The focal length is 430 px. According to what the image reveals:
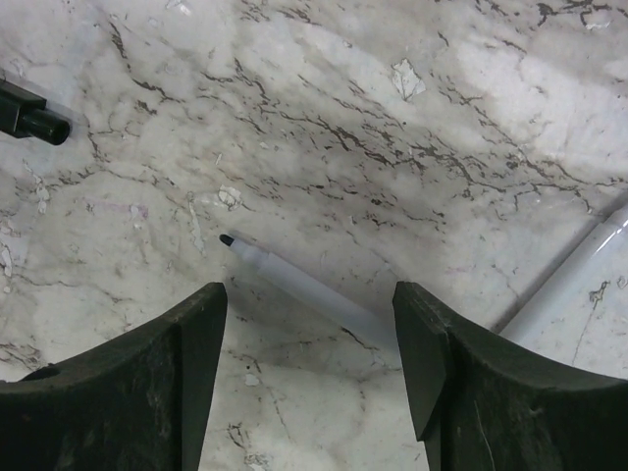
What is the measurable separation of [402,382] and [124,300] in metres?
0.110

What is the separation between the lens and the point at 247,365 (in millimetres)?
166

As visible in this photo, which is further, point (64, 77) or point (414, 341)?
point (64, 77)

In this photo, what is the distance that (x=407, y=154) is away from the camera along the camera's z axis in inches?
5.34

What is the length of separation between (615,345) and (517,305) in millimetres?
40

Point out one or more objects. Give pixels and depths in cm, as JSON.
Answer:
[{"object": "white pen", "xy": [296, 283], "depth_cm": 15.3}, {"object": "table", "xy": [500, 118], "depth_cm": 12.9}]

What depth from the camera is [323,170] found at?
14.0cm

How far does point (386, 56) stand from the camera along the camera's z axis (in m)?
0.128

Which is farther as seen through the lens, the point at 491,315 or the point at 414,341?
the point at 491,315

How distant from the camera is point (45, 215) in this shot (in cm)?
15.5

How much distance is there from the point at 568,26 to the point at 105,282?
0.575ft

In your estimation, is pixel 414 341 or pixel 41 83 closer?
pixel 414 341

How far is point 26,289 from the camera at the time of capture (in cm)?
16.5

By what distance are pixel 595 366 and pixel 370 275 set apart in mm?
91

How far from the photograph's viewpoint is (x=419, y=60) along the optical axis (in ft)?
0.416

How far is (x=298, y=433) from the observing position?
0.174 meters

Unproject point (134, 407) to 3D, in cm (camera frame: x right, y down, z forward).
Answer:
(-3.3, 3.2, 7.8)

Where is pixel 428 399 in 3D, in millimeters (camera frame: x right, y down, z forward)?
(28, 40, 103)
